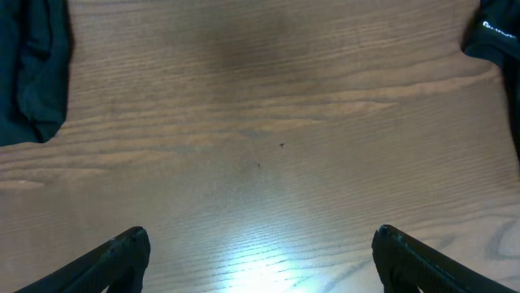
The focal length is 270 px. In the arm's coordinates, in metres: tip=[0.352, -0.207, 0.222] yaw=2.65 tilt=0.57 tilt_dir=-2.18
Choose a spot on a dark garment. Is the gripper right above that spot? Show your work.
Dark garment: pixel (35, 41)
Going straight down, the gripper lands at: (246, 194)
Offset right in the image ~ -0.247 m
Offset up in the image ~ 0.174 m
Image right, in the arm's axes = (cos(yaw), sin(yaw)) = (cos(2.65), sin(2.65)) = (-0.882, 0.472)
Image up, in the arm's axes = (-sin(yaw), cos(yaw)) = (-0.472, -0.882)
Move = offset right * image right + offset up * image up = -0.247 * (-0.882, 0.472) + 0.174 * (-0.472, -0.882) = (0.136, -0.270) m
Goal = tip + move = (0.352, -0.207) + (0.136, -0.270) = (0.488, -0.477) m
Distance to move = sqrt(0.136**2 + (-0.270)**2) = 0.302 m
Lined up (within 0.02 m)? 0.302 >= 0.02, so no
